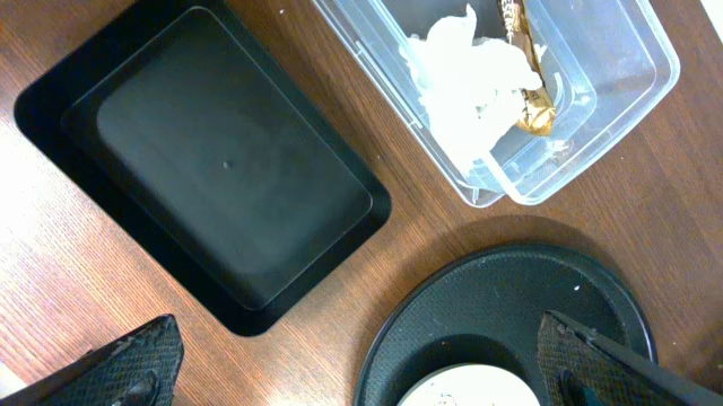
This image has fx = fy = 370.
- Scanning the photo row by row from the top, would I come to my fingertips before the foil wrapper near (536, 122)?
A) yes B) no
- B
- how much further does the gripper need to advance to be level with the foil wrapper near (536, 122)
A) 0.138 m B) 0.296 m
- B
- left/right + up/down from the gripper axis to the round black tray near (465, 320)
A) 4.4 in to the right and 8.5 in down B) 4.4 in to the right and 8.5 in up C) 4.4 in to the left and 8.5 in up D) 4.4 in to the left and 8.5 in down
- A
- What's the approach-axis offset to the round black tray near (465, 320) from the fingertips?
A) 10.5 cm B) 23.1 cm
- B
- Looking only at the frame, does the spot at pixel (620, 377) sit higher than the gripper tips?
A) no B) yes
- A
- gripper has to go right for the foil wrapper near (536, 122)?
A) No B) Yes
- B
